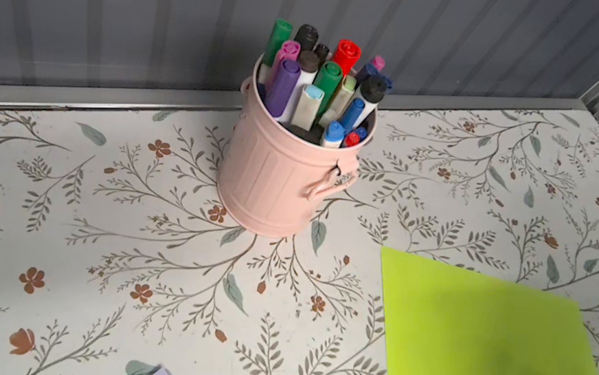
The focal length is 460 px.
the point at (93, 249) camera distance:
32.8 centimetres.
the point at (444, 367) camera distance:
39.1 centimetres.
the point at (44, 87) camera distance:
38.4 centimetres.
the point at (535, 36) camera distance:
58.8 centimetres.
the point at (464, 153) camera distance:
55.1 centimetres.
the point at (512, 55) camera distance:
60.4 centimetres.
